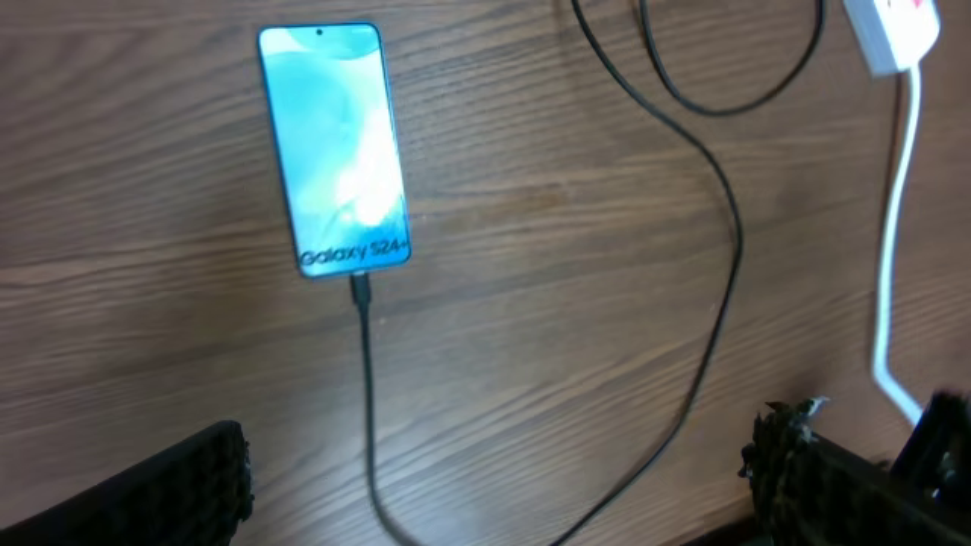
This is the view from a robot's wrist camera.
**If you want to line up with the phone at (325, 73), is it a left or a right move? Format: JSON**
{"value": "left"}

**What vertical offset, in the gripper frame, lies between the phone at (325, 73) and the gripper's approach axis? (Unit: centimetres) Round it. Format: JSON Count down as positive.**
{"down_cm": -5}

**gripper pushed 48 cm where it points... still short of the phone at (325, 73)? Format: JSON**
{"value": false}

